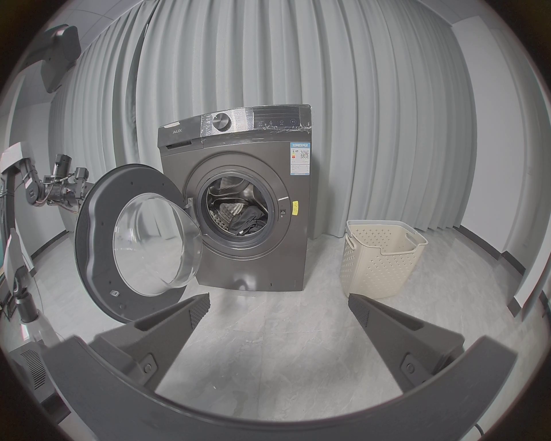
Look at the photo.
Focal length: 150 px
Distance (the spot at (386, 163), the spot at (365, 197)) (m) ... 0.33
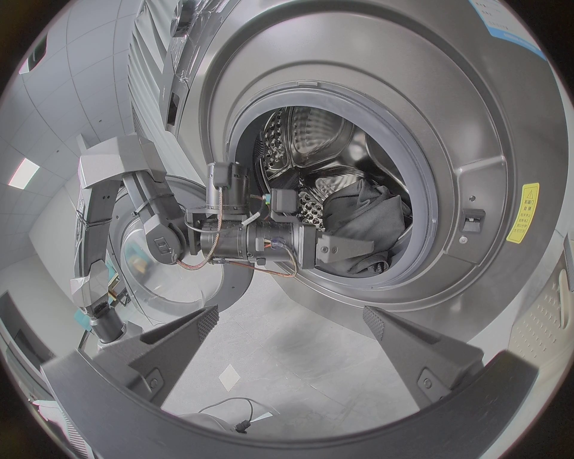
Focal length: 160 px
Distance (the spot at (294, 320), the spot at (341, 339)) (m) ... 0.21
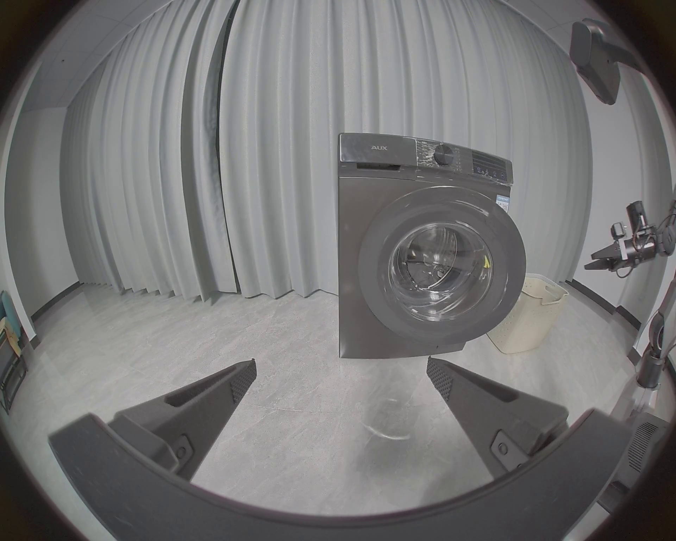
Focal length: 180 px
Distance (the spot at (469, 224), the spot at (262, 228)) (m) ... 1.01
